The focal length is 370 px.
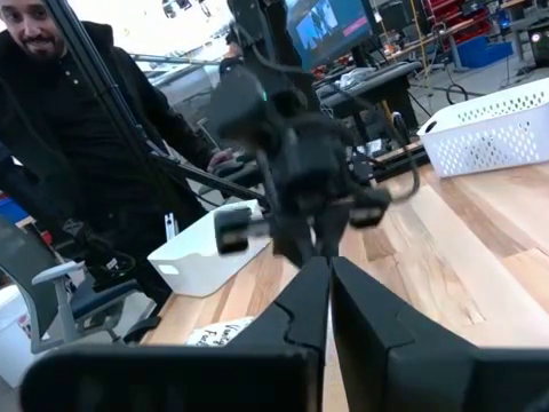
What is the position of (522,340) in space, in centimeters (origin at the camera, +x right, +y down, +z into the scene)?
(19.1, 10.4, 27.4)

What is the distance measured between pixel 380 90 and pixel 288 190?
92.4cm

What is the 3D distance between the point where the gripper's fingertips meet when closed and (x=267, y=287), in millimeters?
445

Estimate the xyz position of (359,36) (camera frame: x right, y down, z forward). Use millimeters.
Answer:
(233, -463, 1001)

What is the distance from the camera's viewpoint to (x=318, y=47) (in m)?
1.255

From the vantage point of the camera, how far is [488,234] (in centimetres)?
41.6

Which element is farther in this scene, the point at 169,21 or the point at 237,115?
the point at 169,21

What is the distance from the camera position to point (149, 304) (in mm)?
706

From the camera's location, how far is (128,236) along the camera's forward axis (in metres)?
0.903

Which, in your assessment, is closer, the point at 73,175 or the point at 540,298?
the point at 540,298

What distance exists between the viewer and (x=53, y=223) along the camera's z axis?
845 millimetres

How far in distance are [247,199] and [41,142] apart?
0.446 m

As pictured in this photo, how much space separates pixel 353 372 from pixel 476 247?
0.388 metres

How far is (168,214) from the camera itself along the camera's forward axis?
2.653 ft

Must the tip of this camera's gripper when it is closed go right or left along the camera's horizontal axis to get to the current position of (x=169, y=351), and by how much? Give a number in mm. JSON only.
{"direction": "left", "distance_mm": 27}

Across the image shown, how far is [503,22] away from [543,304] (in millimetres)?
5260

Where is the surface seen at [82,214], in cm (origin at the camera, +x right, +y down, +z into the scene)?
(-43.9, 2.0, 87.6)

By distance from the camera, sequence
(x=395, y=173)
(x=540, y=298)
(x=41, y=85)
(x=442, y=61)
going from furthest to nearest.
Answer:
(x=442, y=61), (x=41, y=85), (x=395, y=173), (x=540, y=298)

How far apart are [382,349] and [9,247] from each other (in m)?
1.263

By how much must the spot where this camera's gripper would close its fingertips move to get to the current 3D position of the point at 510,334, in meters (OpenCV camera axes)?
(0.171, 0.083, 0.175)

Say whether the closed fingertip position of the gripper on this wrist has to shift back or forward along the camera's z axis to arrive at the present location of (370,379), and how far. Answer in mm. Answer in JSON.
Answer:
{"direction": "back", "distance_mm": 42}

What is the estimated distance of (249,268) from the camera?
634 mm

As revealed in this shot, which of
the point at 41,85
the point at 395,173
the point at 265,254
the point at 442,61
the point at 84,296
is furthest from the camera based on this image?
the point at 442,61

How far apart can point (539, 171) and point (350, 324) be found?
547 millimetres

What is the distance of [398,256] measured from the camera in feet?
1.501

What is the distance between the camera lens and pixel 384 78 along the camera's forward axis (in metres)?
1.134

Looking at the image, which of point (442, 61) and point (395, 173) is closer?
point (395, 173)
